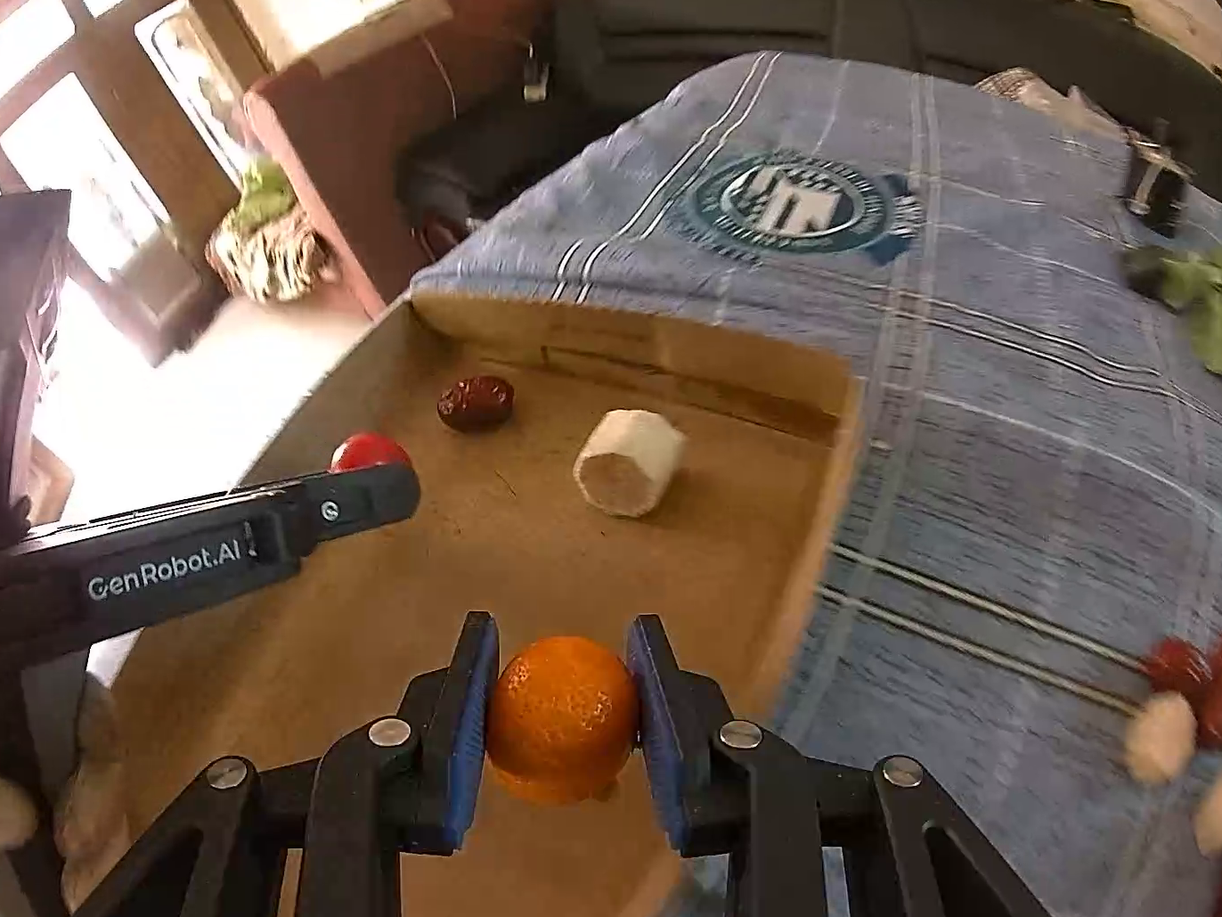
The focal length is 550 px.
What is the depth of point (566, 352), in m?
0.224
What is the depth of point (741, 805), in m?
0.067
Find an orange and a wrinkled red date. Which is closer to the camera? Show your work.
Orange: at (563, 714), depth ~ 9.6 cm
Wrinkled red date: at (474, 405), depth ~ 22.5 cm
Compare the depths: 9.6 < 22.5
Answer: orange
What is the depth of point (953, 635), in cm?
13.1
